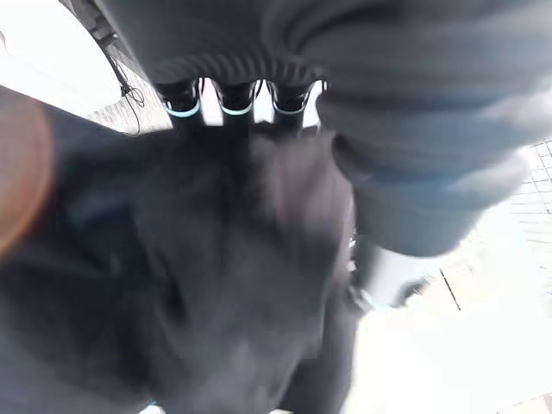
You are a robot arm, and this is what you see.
Prompt: i need the depth for pixel (323, 131)
Round it.
Response: 14cm.

Prompt: Is the gap between the camera and pixel (325, 220) smaller than 23cm?
Response: Yes.

Prompt: For this image, determine the depth of pixel (304, 396). Round it.
Response: 16cm.

Prompt: What is the distance between the camera and pixel (465, 230)? Round it.
Response: 9cm.

Prompt: Kindly provide the distance between pixel (465, 230) and pixel (70, 154). Round it.
Response: 18cm.

Prompt: Report the depth value at pixel (450, 119). Round it.
Response: 6cm.

Prompt: I'd like to know the distance between pixel (15, 184) and pixel (325, 220). Round it.
Response: 15cm.

